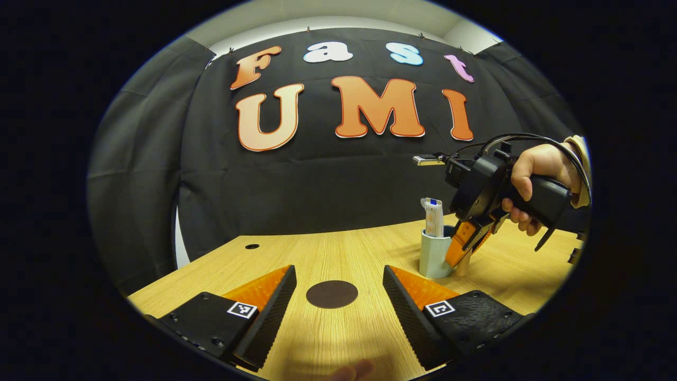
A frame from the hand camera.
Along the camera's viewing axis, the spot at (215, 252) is 442 mm out.
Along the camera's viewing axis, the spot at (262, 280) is 106 mm out.
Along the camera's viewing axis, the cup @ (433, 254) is 264 mm out.
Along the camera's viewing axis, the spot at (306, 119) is 587 mm out.
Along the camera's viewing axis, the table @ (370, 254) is 418 mm out.
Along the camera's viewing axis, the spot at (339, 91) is 569 mm out.
